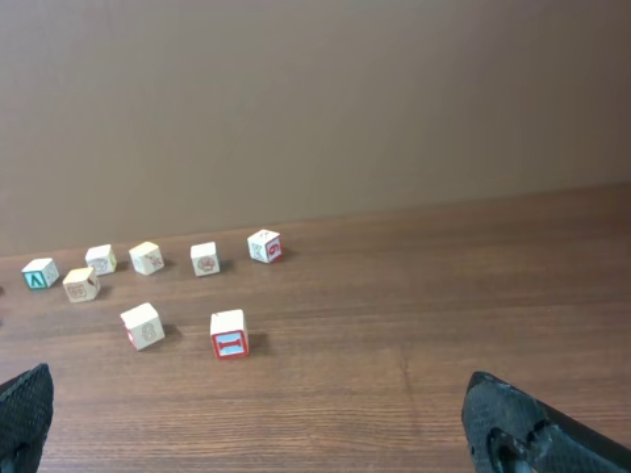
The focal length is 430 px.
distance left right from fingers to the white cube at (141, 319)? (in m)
Left 0.115 meters
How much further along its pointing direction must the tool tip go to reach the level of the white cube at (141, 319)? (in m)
Approx. 0.267 meters
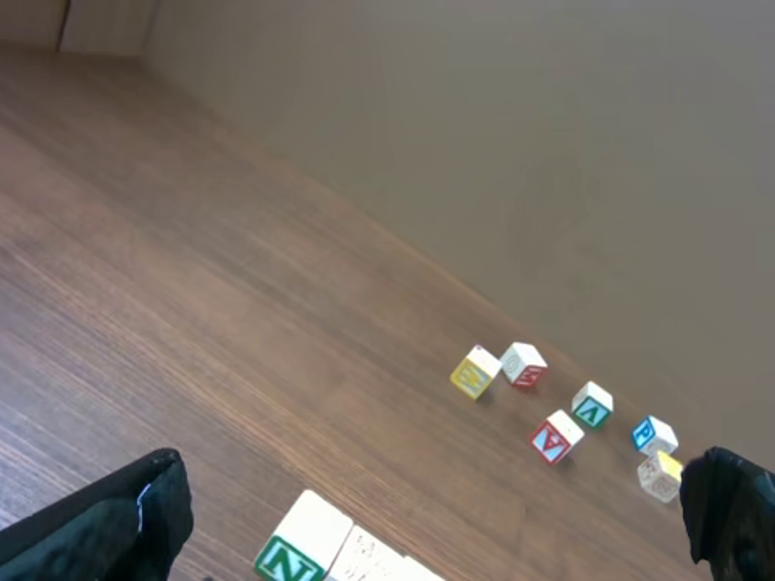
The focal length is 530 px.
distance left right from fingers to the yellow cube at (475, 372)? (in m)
Right 0.024 meters
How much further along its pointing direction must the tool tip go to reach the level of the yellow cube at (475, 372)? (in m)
Approx. 0.302 meters
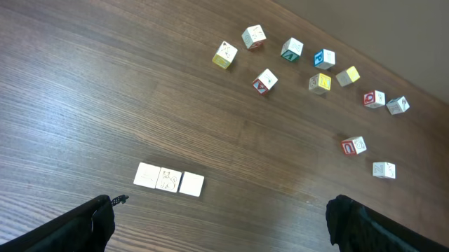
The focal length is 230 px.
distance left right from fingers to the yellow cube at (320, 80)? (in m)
Right 0.189 meters
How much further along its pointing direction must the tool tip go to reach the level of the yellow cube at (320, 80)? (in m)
Approx. 0.377 meters
